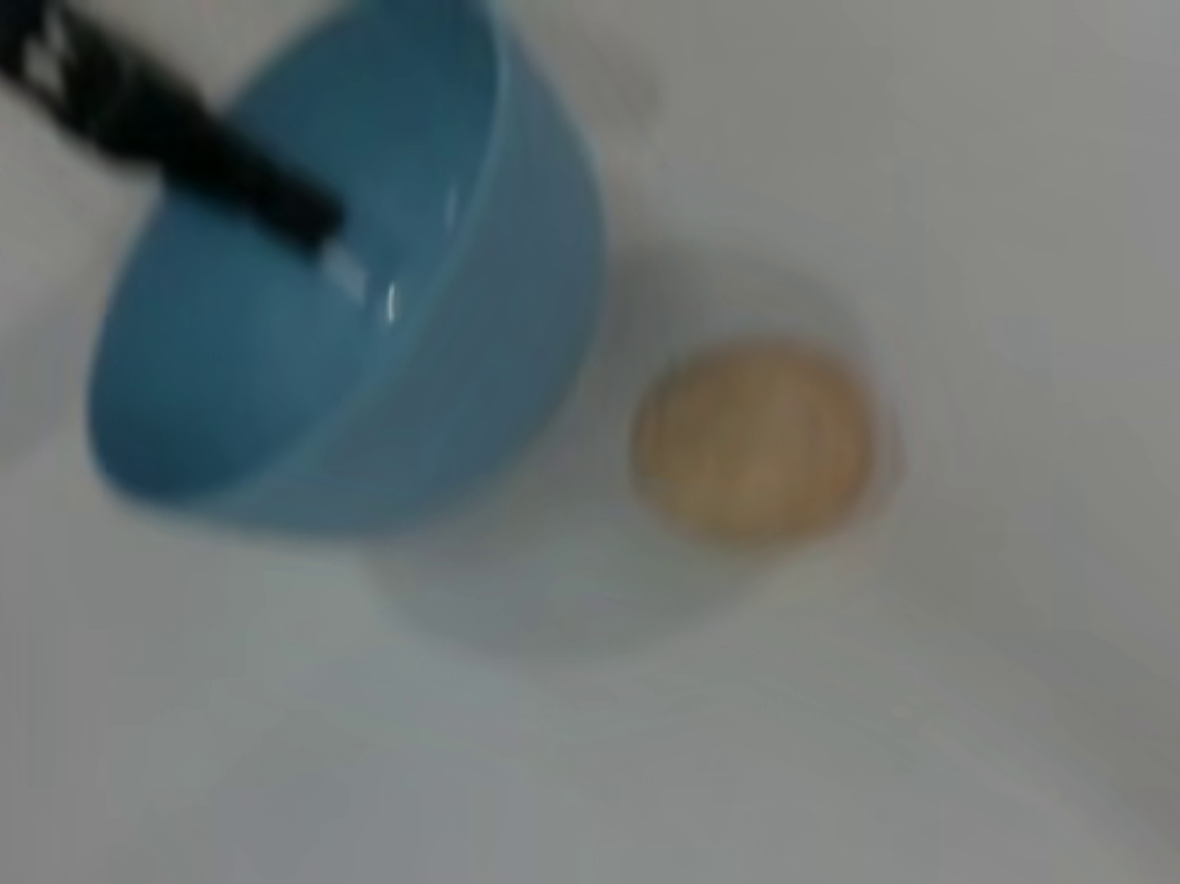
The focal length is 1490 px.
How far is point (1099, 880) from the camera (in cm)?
32.4
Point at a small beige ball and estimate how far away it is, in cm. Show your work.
Position in the image: (757, 432)
Edge pixels: (634, 443), (873, 443)
Size in the image = 873 − 634 = 239 px
Actual size ≈ 6.3 cm
Depth = focal length × actual size / size in the image = 1490 × 6.3 / 239 = 39.3 cm
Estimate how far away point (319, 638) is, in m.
0.428
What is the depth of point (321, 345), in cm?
42.6
